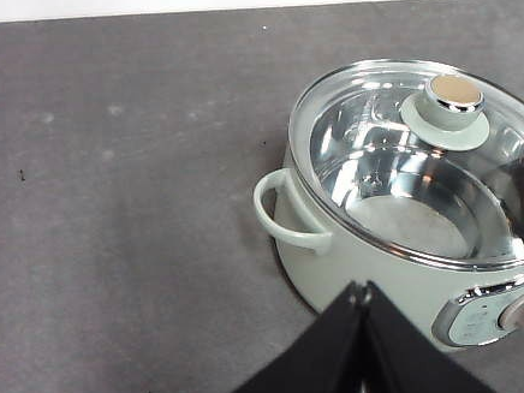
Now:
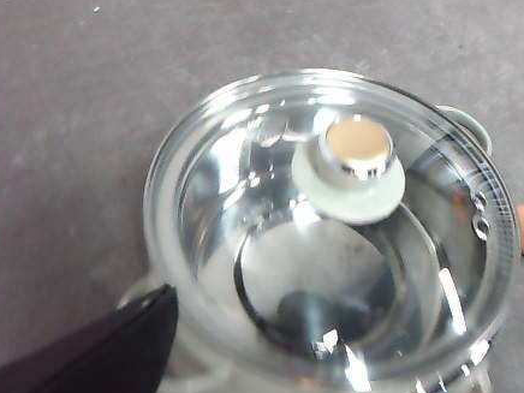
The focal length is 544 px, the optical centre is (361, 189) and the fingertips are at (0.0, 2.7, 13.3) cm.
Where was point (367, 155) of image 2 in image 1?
[461, 101]
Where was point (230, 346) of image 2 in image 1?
[337, 213]
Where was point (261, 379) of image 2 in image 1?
[357, 237]
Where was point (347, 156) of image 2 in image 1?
[446, 98]
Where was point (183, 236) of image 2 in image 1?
[314, 155]
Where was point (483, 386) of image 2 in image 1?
out of view
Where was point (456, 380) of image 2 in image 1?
[509, 288]
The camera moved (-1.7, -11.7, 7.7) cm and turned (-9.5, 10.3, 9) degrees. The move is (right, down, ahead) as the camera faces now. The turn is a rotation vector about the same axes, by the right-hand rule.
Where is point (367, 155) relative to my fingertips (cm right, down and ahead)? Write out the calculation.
In image 1: (461, 101)
Lens distortion: small
Without the rotation = (461, 101) rotated by (9.5, -10.3, -9) degrees = (342, 0)
Disparity in y = 0 - 155 = -155 px
Pixels from centre = 0 - 189 = -189 px
Depth = (focal length · move down - pixels from centre · move ahead) / disparity = (544 · (-11.7) - (-189) · 7.7) / (-155) = (-6364.8 - (-1455.3)) / (-155) = -4909.5 / (-155) = 31.7 cm
Right of the camera = (x - centre x) · depth / focal length = (367 - 361) · 31.7 / 544 = 0.3 cm
Down from the camera = (y - centre y) · depth / focal length = (155 - 189) · 31.7 / 544 = -2.0 cm
Offset = (right, down, depth) - fingertips = (0.3, -2.0, 31.7) - (0.0, 2.7, 13.3) = (0.3, -4.7, 18.4) cm
Would closing now pinch that exact spot? no
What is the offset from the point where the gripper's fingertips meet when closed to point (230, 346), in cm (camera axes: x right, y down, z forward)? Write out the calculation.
In image 1: (337, 213)
Lens distortion: small
Without the rotation = (337, 213) rotated by (9.5, -10.3, -9) degrees = (234, 134)
Disparity in y = 134 - 346 = -212 px
Pixels from centre = 134 - 189 = -55 px
Depth = (focal length · move down - pixels from centre · move ahead) / disparity = (544 · (-11.7) - (-55) · 7.7) / (-212) = (-6364.8 - (-423.5)) / (-212) = -5941.3 / (-212) = 28.0 cm
Right of the camera = (x - centre x) · depth / focal length = (230 - 361) · 28.0 / 544 = -6.7 cm
Down from the camera = (y - centre y) · depth / focal length = (346 - 189) · 28.0 / 544 = 8.1 cm
Offset = (right, down, depth) - fingertips = (-6.7, 8.1, 28.0) - (0.0, 2.7, 13.3) = (-6.7, 5.4, 14.7) cm
Would closing now pinch that exact spot? no
